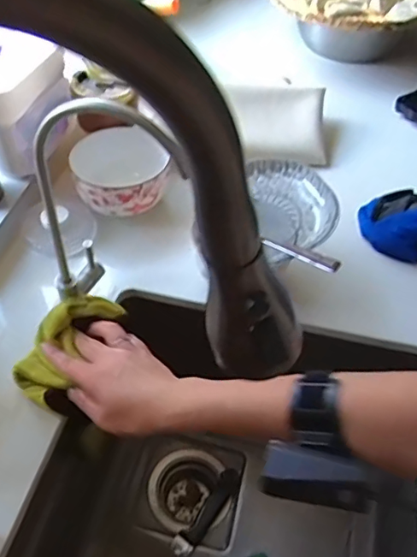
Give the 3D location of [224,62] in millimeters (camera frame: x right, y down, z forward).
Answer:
(34, -493, 1206)

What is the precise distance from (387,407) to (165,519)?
39.6 cm

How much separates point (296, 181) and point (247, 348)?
0.365m

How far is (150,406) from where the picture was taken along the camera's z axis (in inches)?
17.22

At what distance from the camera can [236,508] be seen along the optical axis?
25.93 inches

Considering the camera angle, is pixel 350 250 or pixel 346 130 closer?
pixel 350 250

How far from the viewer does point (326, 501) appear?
14.20 inches

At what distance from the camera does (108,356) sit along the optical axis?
0.487m

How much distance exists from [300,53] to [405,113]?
38.3 centimetres

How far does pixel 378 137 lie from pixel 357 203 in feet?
0.355

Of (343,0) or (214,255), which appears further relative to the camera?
(343,0)

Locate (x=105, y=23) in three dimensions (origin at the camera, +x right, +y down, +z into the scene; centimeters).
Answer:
(-2.9, -7.2, 14.8)

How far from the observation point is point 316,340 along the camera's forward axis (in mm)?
580

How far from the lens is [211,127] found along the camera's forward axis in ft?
0.611

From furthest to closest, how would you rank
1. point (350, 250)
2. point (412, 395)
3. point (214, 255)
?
point (350, 250)
point (412, 395)
point (214, 255)

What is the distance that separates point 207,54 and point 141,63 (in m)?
1.122

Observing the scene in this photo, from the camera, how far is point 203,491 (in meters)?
0.728

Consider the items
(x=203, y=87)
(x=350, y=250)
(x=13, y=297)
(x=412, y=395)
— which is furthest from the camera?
(x=13, y=297)

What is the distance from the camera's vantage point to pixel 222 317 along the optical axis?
26.2 cm

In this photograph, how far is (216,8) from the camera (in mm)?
1113

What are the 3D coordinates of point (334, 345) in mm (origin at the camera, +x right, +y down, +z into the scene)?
(135, 72, 579)

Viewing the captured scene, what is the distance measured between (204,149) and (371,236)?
0.500 m

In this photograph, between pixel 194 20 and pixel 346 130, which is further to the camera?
pixel 194 20
